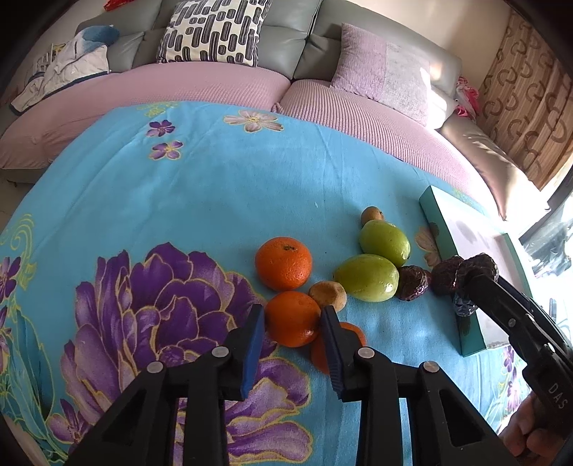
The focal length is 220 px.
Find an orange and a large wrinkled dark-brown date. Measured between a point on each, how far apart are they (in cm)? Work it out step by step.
Orange: at (283, 261), depth ≈ 14.0 cm
Large wrinkled dark-brown date: at (412, 284), depth ≈ 16.0 cm
Offset across the image ≈ 10.7 cm
Depth offset = 16.0 - 14.0 = 2.0 cm
Straight-line distance = √(offset across the image² + depth offset²) = √(10.7² + 2.0²) = 10.9 cm
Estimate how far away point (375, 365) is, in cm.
6.8
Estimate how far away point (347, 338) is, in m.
0.089
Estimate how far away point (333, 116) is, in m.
0.392
